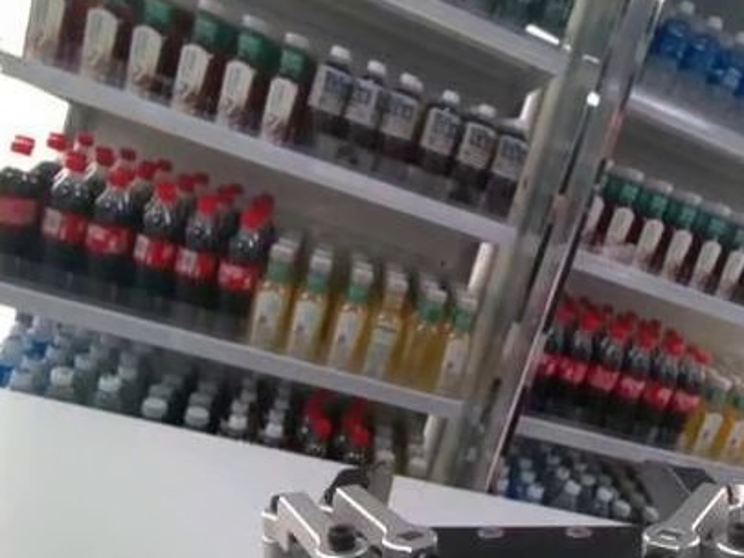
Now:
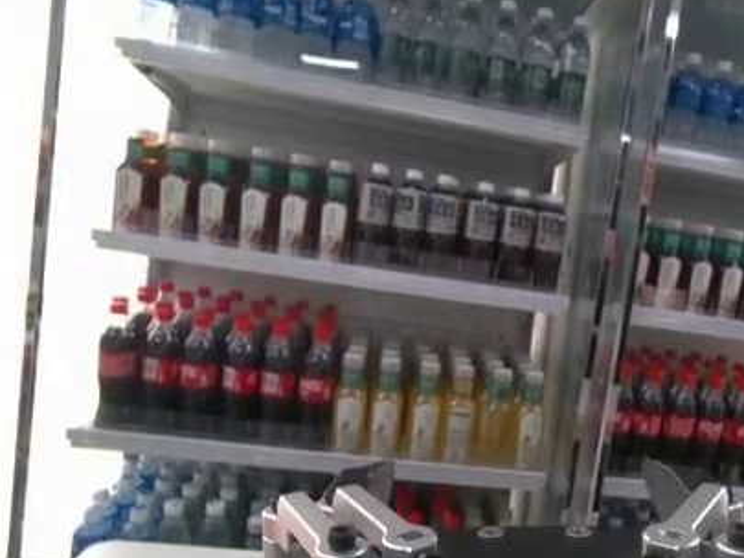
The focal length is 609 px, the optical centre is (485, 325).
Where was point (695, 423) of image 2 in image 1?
[618, 378]
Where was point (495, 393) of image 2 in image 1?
[425, 314]
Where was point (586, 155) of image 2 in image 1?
[561, 86]
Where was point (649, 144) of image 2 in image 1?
[623, 87]
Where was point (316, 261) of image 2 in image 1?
[256, 140]
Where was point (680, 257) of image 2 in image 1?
[634, 210]
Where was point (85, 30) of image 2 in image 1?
out of view
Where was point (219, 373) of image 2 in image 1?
[131, 240]
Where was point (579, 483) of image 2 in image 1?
[496, 419]
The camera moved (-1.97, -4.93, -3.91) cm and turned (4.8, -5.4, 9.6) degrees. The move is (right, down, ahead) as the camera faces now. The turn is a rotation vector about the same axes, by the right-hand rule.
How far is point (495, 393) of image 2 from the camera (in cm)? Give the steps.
Match in image 1: (425, 314)
Lens distortion: small
Corrected for the turn = (425, 314) rotated by (-4.8, 5.4, -9.6) degrees = (486, 370)
Parallax in y = 370 - 393 = -23 px
Pixels from centre = 370 - 325 = 45 px
Depth = (focal length * move down - pixels from centre * move ahead) / parallax = (609 * (-4.93) - 45 * (-3.91)) / (-23) = (-3002.37 - (-175.95)) / (-23) = -2826.42 / (-23) = 122.9 cm
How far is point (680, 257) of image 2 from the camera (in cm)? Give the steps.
Match in image 1: (634, 210)
Lens distortion: small
Corrected for the turn = (634, 210) rotated by (-4.8, 5.4, -9.6) degrees = (676, 231)
Parallax in y = 231 - 257 = -26 px
Pixels from centre = 231 - 325 = -94 px
Depth = (focal length * move down - pixels from centre * move ahead) / parallax = (609 * (-4.93) - (-94) * (-3.91)) / (-26) = (-3002.37 - 367.54) / (-26) = -3369.91 / (-26) = 129.6 cm
